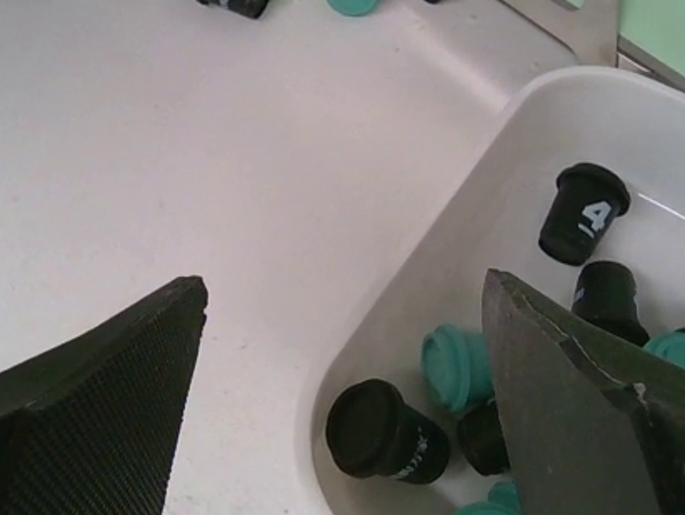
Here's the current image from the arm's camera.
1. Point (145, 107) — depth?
368 mm
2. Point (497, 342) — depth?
137 mm
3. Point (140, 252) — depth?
324 mm
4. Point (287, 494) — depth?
272 mm
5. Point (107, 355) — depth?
98 mm
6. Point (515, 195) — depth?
331 mm
